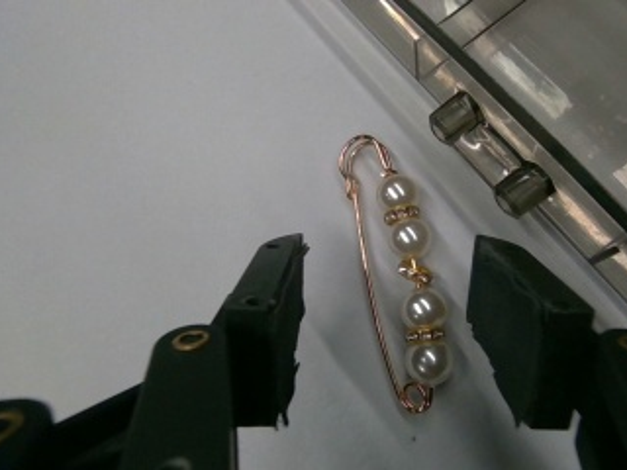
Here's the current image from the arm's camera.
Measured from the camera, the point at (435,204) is 11.8cm away.
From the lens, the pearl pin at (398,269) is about 11.4cm away.
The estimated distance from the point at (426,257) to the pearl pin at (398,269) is 0.9cm.
